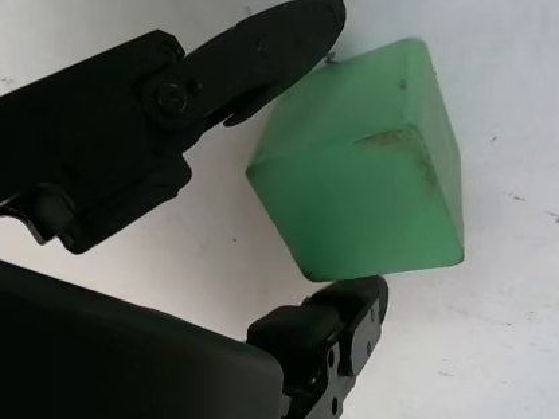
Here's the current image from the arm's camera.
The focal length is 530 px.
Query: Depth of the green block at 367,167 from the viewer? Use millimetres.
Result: Relative to the camera, the green block at 367,167 sits at a depth of 137 mm.
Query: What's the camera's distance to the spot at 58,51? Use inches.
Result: The camera sees the spot at 58,51 at a depth of 7.8 in.
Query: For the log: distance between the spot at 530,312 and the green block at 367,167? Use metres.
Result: Going straight from the spot at 530,312 to the green block at 367,167 covers 0.145 m.
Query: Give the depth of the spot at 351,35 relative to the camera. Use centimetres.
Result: From where the picture was taken, the spot at 351,35 is about 17.1 cm away.
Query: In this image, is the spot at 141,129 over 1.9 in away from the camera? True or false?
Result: True
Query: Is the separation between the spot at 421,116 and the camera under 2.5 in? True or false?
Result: False
